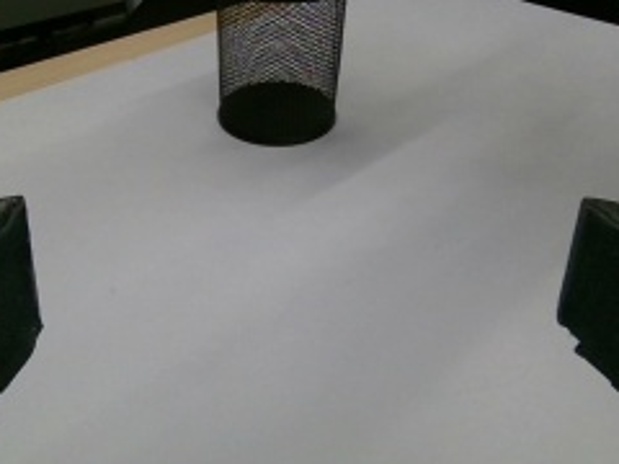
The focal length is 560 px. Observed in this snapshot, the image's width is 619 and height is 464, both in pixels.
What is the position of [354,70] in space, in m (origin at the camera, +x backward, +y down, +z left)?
(-0.463, -0.133, -0.036)

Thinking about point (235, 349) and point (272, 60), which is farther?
point (272, 60)

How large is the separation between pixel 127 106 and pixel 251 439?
27.9 centimetres

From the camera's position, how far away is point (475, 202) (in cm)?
33.3

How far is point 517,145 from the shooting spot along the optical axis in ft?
1.26

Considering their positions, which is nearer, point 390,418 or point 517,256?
point 390,418

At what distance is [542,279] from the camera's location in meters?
0.29

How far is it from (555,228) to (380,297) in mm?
118

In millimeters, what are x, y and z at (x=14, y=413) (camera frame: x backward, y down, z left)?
(-210, 71, 115)

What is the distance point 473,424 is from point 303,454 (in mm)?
68

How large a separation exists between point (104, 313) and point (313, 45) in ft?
0.63

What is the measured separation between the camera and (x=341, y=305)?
265mm

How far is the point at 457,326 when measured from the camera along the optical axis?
260mm

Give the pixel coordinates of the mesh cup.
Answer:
(279, 47)

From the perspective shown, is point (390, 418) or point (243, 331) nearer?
point (390, 418)

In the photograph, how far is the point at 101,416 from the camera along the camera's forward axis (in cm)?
21.2

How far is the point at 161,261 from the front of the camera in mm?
280

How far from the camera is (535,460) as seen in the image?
21.3cm
